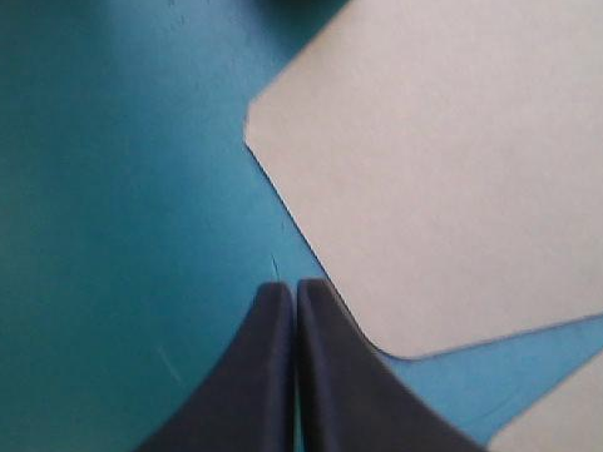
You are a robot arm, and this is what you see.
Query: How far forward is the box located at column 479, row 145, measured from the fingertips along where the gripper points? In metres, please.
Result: 0.149 metres
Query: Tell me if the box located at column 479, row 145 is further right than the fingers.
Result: yes
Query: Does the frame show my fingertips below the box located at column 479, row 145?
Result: yes
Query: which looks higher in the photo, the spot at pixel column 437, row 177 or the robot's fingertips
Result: the spot at pixel column 437, row 177
